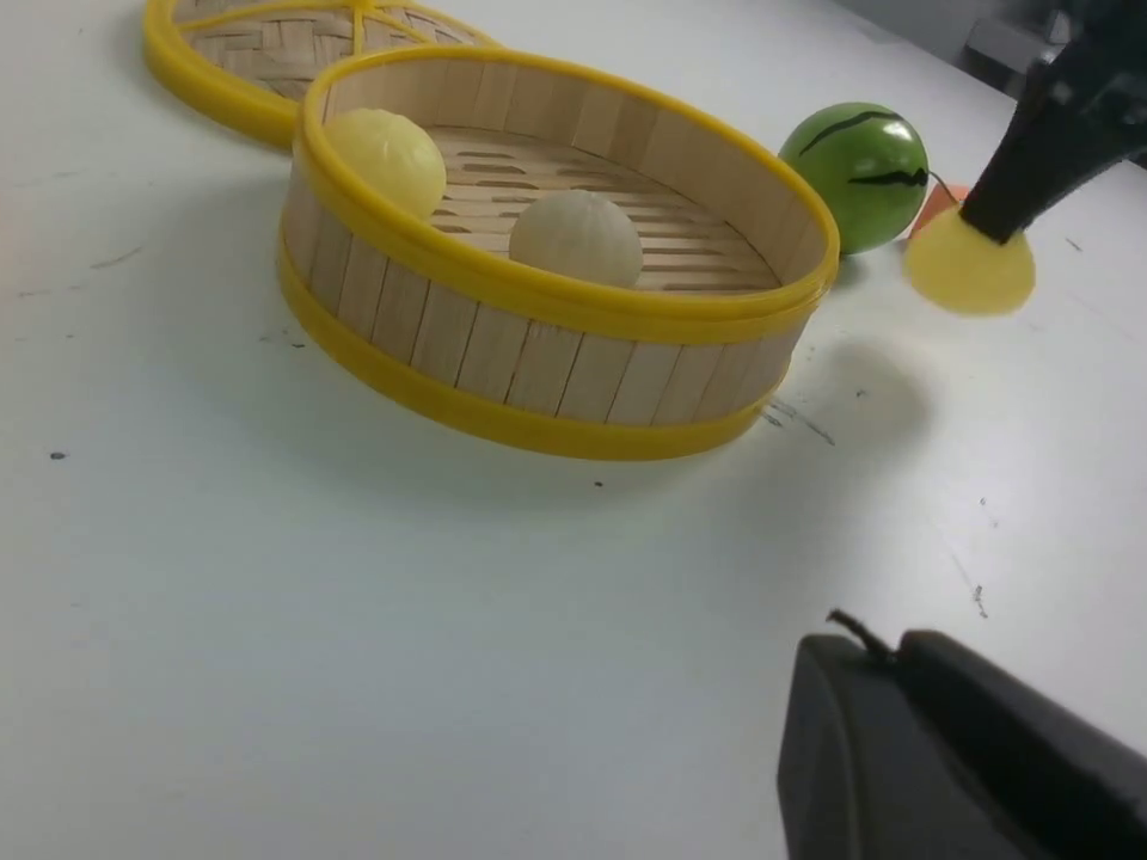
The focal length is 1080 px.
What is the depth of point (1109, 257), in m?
0.682
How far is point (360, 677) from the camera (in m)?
0.292
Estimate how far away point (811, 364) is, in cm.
48.4
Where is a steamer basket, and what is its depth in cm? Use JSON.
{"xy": [572, 368], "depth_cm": 36.6}
